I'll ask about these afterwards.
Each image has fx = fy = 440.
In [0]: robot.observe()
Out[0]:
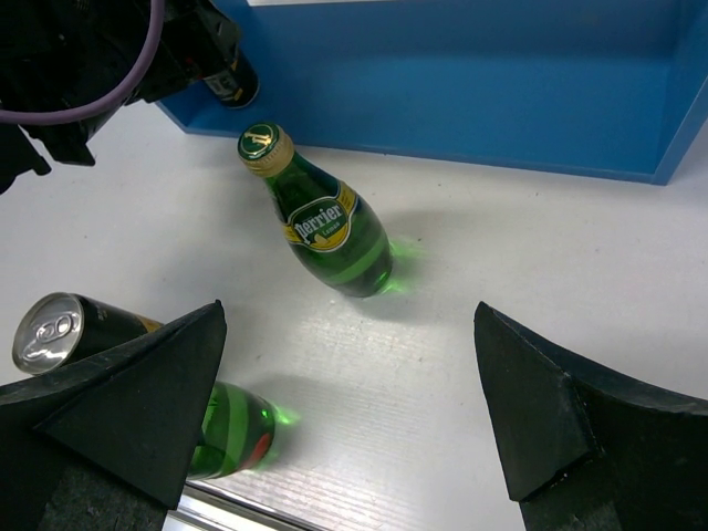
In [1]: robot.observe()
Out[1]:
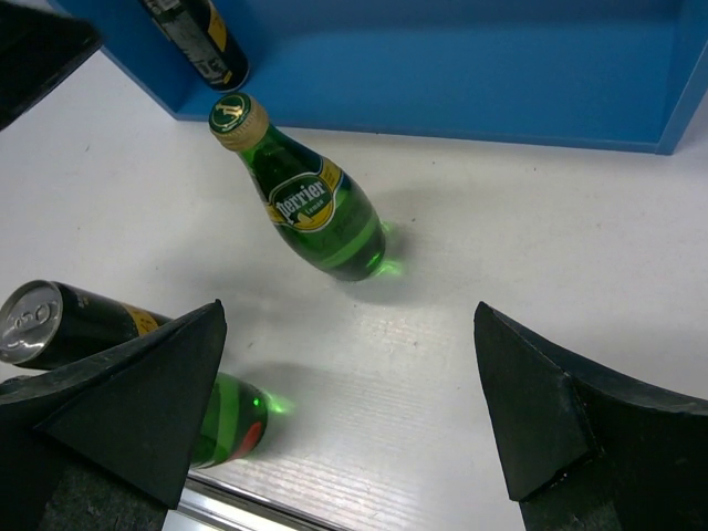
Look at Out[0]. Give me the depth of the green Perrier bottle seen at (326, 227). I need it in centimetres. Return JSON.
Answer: {"result_cm": 28}
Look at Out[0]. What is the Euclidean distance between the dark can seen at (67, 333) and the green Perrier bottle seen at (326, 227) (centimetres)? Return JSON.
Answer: {"result_cm": 18}
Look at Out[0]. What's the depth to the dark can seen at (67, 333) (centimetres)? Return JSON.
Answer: {"result_cm": 27}
